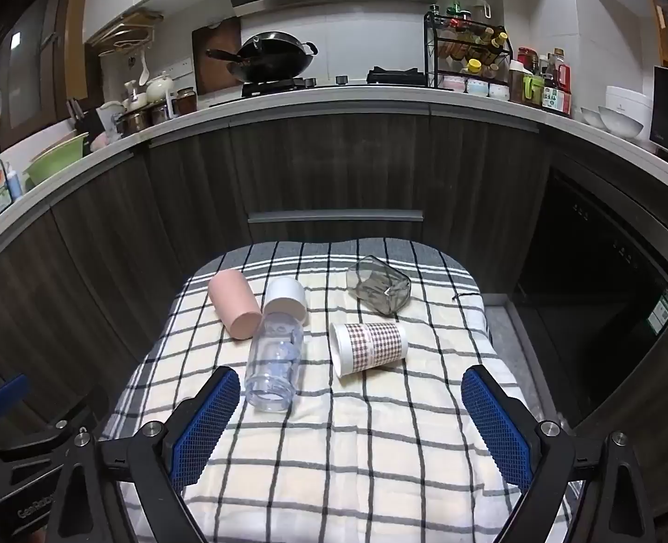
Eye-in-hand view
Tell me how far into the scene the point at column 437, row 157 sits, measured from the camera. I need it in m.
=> 0.755 m
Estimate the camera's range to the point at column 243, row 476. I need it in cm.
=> 25.2 cm
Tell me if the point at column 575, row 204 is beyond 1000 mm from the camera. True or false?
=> false
